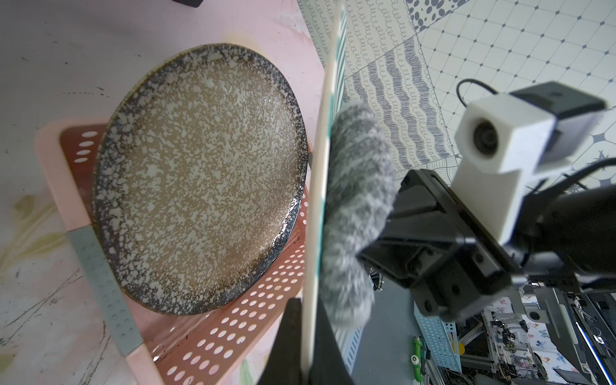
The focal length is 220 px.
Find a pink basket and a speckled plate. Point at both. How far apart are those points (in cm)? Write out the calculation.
Pink basket: pixel (200, 346), depth ~ 21.2 cm
Speckled plate: pixel (200, 170), depth ~ 21.2 cm
Gap in the image plane ~ 16.2 cm
Depth gap = 21.2 - 21.2 = 0.0 cm
Total distance = sqrt(gap in the image plane**2 + depth gap**2) = sqrt(16.2**2 + 0.0**2) = 16.2 cm
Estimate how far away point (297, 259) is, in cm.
32.8
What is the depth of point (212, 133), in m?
0.216
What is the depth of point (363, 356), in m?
0.463
